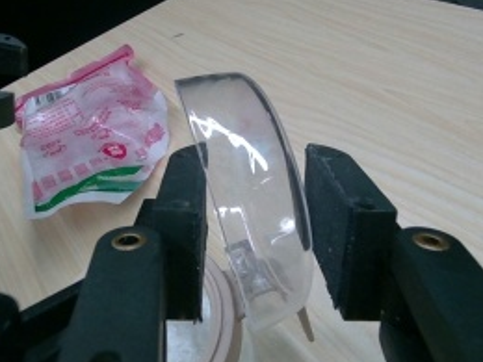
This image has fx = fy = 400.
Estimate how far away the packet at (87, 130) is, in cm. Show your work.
Actual size ≈ 13.4 cm
Endpoints: (20, 143), (166, 115)
Apparent size = √((166 − 20)² + (143 − 115)²) = 149 px
Depth = focal length × actual size ÷ apparent size = 400 × 13.4 ÷ 149 = 36.0 cm
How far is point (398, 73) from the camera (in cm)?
37.6
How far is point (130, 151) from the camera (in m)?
0.335
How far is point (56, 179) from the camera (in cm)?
31.2
